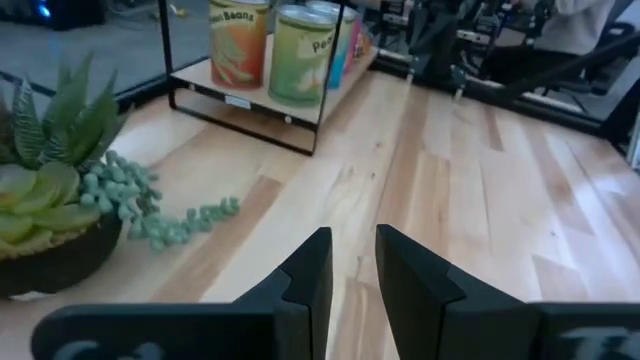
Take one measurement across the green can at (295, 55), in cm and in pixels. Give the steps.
Real size ≈ 6.4 cm
Opposite edges: (272, 51), (328, 61)
Apparent size = √((328 - 272)² + (61 - 51)²) = 57 px
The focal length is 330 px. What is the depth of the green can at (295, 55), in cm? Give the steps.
Distance from the camera = focal length · real size / apparent size = 330 · 6.4 / 57 = 37.1 cm
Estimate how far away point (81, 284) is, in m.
0.22
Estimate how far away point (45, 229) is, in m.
0.17
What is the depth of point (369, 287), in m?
0.26
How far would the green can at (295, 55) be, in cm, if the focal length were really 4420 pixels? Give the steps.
Distance from the camera = focal length · real size / apparent size = 4420 · 6.4 / 57 = 496.3 cm
